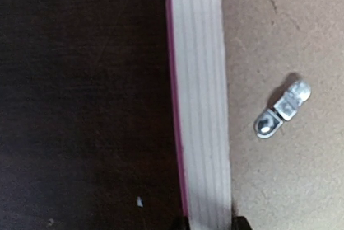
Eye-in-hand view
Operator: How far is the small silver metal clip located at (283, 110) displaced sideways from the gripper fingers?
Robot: 1.0 inches right.
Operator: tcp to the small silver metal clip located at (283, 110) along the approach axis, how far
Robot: 0.9 inches.
